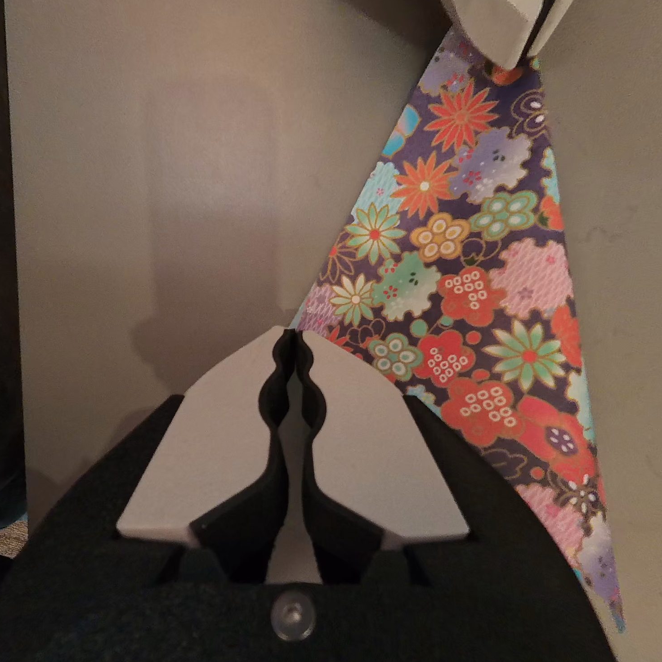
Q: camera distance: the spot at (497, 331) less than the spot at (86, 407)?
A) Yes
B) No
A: A
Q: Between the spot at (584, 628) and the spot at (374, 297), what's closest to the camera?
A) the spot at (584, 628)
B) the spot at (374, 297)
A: A
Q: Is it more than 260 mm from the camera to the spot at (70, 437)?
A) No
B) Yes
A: A
